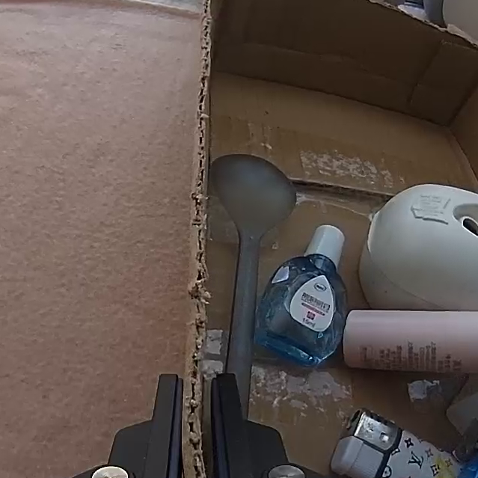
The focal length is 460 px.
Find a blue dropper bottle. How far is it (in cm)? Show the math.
Location: (302, 302)
Endpoints: (274, 274), (347, 310)
Span in the image = sqrt((347 - 274)**2 + (310 - 274)**2) = 81 px
Physical span ~ 2.8 cm
Depth = focal length * physical span / span in the image = 460 * 2.8 / 81 = 15.9 cm
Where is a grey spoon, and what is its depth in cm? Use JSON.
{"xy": [250, 219], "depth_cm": 17.5}
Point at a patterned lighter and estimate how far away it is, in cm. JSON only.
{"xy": [399, 456], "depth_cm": 12.6}
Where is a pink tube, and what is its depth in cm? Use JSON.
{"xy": [422, 339], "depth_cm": 13.3}
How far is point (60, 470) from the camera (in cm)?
12.7
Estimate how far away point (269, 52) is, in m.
0.23
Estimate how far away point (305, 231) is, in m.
0.18
